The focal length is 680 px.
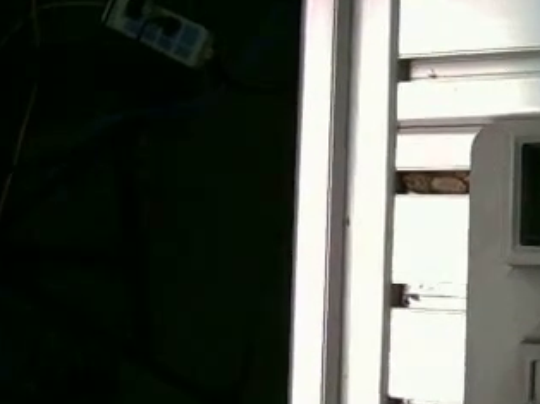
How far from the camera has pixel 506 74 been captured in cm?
20.0

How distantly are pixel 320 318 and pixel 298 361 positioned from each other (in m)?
0.02

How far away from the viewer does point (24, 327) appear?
137.7 centimetres

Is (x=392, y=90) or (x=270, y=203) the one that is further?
(x=270, y=203)

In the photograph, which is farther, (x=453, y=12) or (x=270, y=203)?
(x=270, y=203)

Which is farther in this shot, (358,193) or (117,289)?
(117,289)

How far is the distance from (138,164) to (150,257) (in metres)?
0.17

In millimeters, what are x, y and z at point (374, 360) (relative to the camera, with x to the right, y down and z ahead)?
(32, 48, 205)

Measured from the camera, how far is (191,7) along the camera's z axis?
1.23m

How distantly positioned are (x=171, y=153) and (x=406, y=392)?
3.446 feet

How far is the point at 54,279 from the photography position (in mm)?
1347

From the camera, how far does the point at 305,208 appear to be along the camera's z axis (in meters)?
0.22

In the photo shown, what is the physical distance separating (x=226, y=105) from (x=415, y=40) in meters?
0.97

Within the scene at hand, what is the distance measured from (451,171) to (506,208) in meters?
0.02

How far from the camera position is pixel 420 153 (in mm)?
211

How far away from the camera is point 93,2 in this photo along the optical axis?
4.431 ft

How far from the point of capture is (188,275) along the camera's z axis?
1.19 metres

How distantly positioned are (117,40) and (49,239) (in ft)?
1.32

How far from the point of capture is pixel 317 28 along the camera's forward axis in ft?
0.71

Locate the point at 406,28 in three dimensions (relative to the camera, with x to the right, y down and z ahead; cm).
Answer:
(4.4, -5.6, 21.9)

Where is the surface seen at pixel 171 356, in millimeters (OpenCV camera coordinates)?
(-170, 269, 1189)
